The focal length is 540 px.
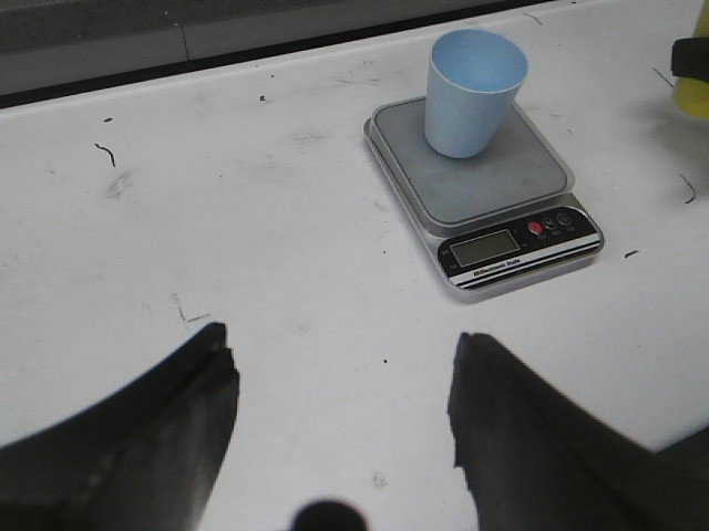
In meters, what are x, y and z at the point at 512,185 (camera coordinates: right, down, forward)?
(0.132, -0.047, 0.458)

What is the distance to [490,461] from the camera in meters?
0.098

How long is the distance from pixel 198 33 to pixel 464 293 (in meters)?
0.363

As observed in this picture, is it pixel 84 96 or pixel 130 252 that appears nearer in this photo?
pixel 130 252

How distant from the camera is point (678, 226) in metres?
0.493

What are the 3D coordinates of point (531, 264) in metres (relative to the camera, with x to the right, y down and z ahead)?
(0.140, 0.019, 0.433)

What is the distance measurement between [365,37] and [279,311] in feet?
1.188

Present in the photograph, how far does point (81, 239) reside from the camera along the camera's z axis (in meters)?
0.441

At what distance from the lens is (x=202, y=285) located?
42.4 cm

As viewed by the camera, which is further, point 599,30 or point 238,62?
point 599,30

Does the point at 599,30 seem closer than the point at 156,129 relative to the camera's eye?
No

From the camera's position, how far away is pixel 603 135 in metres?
0.554

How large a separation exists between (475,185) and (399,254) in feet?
0.284

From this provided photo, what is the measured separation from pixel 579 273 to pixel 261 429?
0.283 m

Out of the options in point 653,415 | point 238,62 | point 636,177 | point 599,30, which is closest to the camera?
point 653,415

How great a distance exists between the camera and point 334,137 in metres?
0.527

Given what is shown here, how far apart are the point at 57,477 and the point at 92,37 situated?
526 mm

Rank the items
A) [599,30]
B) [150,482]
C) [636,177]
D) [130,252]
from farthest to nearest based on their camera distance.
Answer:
1. [599,30]
2. [636,177]
3. [130,252]
4. [150,482]

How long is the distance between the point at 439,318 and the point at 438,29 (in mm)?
378

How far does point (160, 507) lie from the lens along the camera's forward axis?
7.9cm

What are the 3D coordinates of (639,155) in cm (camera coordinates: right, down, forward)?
(28.1, -8.5, 54.1)

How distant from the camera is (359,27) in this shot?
61.8 cm

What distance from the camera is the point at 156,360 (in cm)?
38.9
